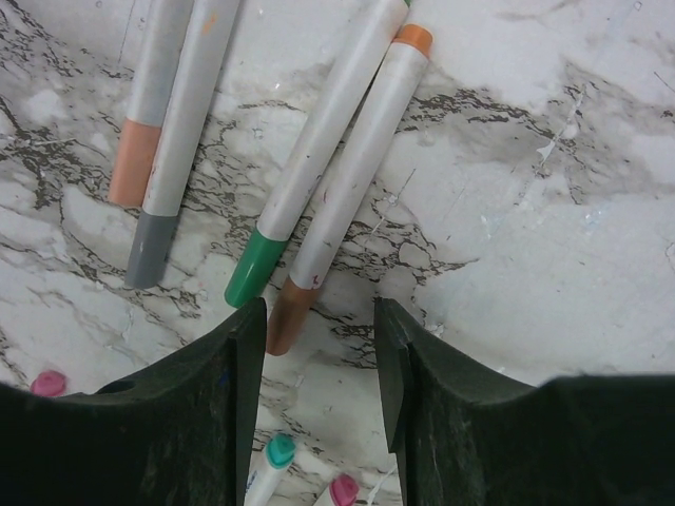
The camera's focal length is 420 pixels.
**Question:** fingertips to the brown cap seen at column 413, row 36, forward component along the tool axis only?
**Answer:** Around 2.1 inches.

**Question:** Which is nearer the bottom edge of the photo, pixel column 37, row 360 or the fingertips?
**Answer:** Pixel column 37, row 360.

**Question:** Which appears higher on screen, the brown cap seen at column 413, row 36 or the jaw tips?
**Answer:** The brown cap seen at column 413, row 36.

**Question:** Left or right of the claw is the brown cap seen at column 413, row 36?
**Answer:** Right.

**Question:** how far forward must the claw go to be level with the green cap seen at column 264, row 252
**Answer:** Around 0.5 inches.

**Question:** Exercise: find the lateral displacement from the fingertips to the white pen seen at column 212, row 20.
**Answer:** Left 1.3 inches.

